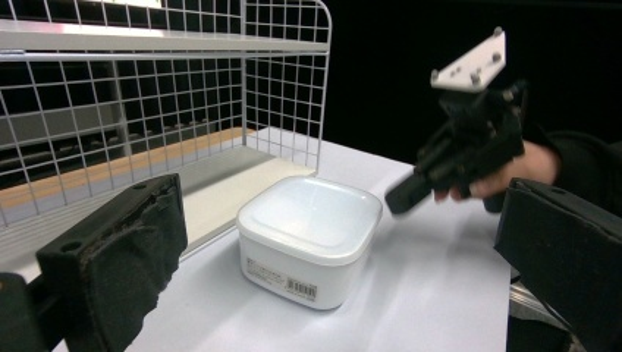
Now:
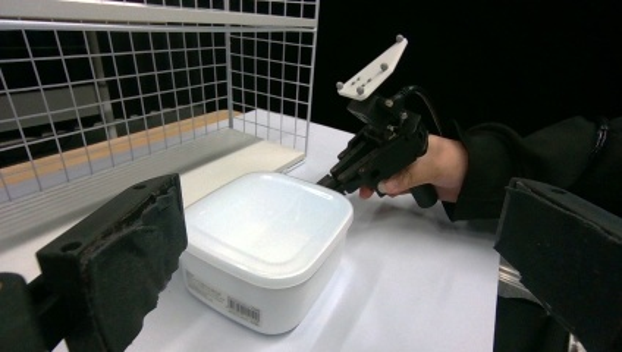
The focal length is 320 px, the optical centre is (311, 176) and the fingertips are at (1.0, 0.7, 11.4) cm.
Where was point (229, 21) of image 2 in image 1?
[245, 47]
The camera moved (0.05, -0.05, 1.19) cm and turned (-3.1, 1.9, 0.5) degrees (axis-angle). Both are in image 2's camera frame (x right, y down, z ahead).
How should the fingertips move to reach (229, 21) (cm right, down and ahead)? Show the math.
Same point in image 1: (245, 47)
Lens distortion: small
Corrected for the turn = (245, 47) rotated by (3.1, -1.9, -0.5) degrees = (231, 26)
Shift in y = 26 − 21 = 5 px, too small to triangulate
Depth ≈ 28.9 cm
Right of the camera = (x − centre x) × depth / focal length = (229 − 311) × 28.9 / 320 = -7.4 cm
Down from the camera = (y − centre y) × depth / focal length = (21 − 176) × 28.9 / 320 = -14.0 cm
From the fingertips = (right, down, depth) − fingertips = (-7.4, -14.0, 28.9) − (1.0, 0.7, 11.4) = (-8.4, -14.7, 17.5) cm
Between the fingers? no
